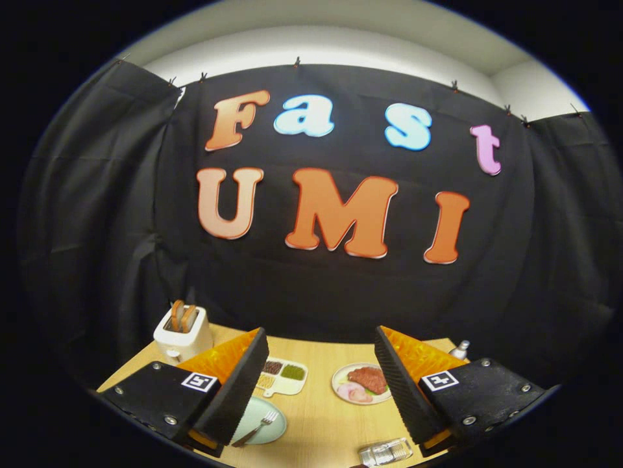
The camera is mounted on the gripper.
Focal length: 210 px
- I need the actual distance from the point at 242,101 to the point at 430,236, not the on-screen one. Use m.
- approx. 1.002m
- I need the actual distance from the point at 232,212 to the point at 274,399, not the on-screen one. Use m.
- approx. 0.746m
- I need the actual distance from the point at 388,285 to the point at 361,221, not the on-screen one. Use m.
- approx. 0.302m
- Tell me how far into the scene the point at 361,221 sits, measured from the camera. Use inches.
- approx. 28.8in
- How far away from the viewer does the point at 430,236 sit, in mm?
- approx. 709mm
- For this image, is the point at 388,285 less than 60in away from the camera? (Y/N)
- Y
